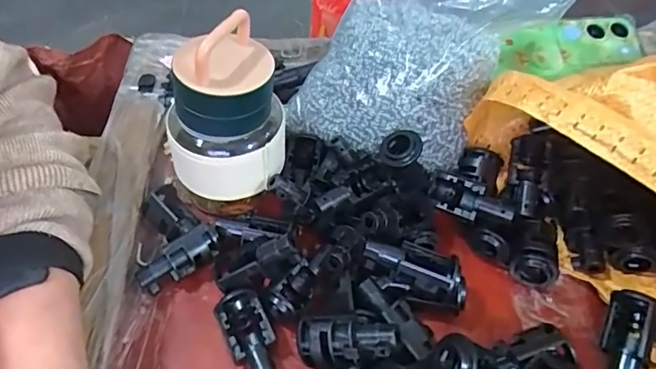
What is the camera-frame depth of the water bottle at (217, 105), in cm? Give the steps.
Edge pixels: (227, 17), (258, 194)
Physical size across the line of sight ~ 11.5 cm
Size in pixels = sqrt((258 - 227)**2 + (194 - 17)**2) = 180 px
Focal length ~ 490 px
Depth = focal length * physical size / size in pixels = 490 * 11.5 / 180 = 31.3 cm
